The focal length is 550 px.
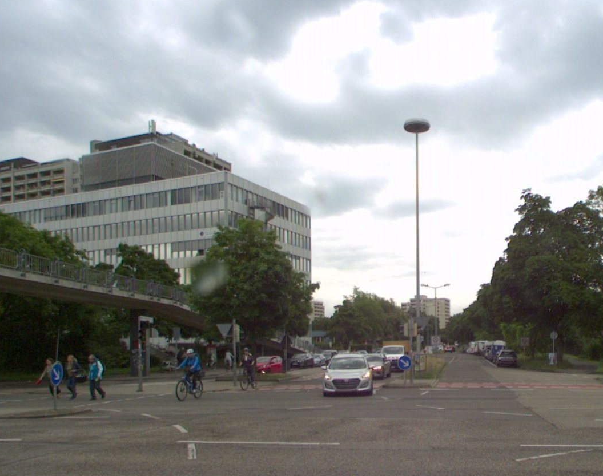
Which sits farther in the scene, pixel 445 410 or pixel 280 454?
pixel 445 410

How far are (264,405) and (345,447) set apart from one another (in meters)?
8.33

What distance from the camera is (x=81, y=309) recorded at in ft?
138

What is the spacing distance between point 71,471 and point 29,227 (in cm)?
3985

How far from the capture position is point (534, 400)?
1456 cm

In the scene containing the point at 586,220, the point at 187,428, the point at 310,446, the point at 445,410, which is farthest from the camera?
the point at 586,220

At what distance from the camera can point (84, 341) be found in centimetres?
5033

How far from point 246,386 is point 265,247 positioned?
8420mm

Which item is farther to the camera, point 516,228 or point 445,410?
point 516,228

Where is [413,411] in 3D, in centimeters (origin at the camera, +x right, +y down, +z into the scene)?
(265, 404, 1253)

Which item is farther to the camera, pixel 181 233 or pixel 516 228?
pixel 181 233

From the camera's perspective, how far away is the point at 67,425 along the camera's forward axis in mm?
12278

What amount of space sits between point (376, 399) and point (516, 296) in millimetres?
33472

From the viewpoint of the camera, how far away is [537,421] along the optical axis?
981 cm

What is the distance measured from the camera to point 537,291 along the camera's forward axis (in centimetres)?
4050

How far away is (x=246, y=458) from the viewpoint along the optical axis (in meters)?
7.29

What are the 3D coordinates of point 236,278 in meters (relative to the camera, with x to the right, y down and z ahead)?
(-3.25, 2.26, 31.07)

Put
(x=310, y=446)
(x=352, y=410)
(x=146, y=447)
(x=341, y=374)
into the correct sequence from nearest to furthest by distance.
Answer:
(x=310, y=446) < (x=146, y=447) < (x=352, y=410) < (x=341, y=374)

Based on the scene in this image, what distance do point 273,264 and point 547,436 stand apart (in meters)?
24.0

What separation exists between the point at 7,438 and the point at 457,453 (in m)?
8.04

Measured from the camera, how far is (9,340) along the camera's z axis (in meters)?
44.6

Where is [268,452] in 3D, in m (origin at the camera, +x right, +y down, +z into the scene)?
(-0.45, 2.99, 7.69)

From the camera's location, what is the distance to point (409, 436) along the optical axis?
28.1 ft
